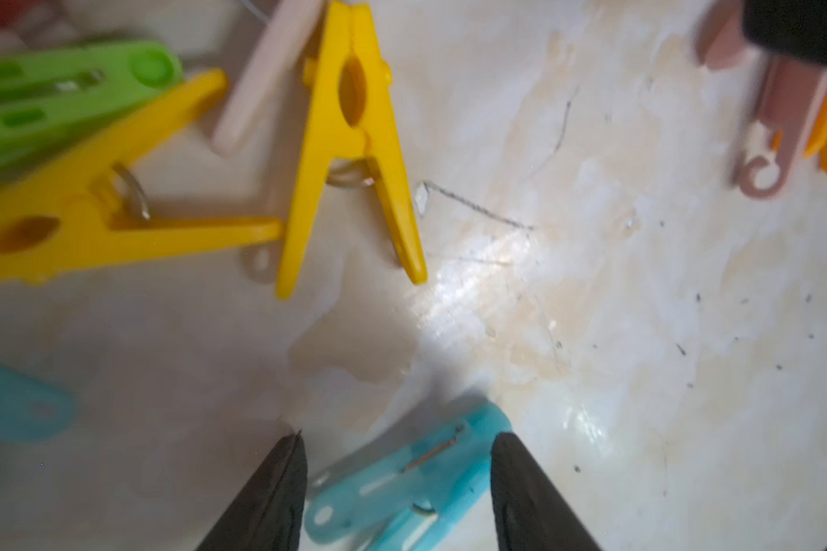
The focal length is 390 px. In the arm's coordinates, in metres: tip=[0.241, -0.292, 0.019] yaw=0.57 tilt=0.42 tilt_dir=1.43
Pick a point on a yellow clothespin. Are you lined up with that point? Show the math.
Yellow clothespin: pixel (351, 124)
Spot straight below the gripper: (380, 439)
Gap right in the picture ≈ -0.008 m
Gap up in the picture ≈ 0.075 m
Picture right, in the arm's axes = (cos(yaw), sin(yaw)) = (cos(0.57), sin(0.57)) = (0.842, 0.540)
Picture up, in the arm's axes = (-sin(yaw), cos(yaw)) = (-0.540, 0.842)
Move = gap right * picture right + gap up * picture up = -0.008 * (0.842, 0.540) + 0.075 * (-0.540, 0.842) = (-0.047, 0.059) m
Goal = tip + move = (0.241, -0.292) + (-0.047, 0.059) = (0.194, -0.233) m
Length of the move = sqrt((-0.047)^2 + 0.059^2) = 0.075 m
Lined up (within 0.02 m)? 0.075 >= 0.02, so no
